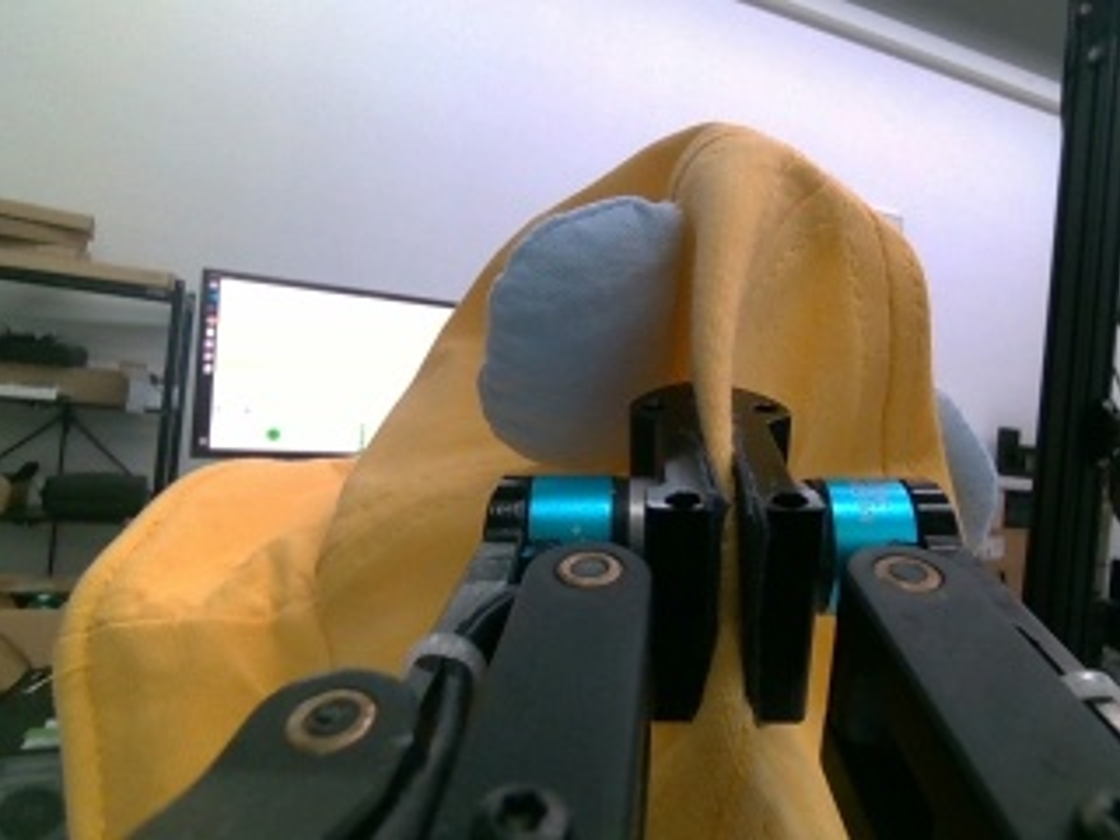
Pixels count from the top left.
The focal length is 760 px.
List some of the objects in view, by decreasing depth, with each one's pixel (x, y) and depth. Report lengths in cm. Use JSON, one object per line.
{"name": "cardboard box", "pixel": [1009, 565], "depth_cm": 287.0}
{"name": "computer monitor", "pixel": [292, 369], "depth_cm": 152.4}

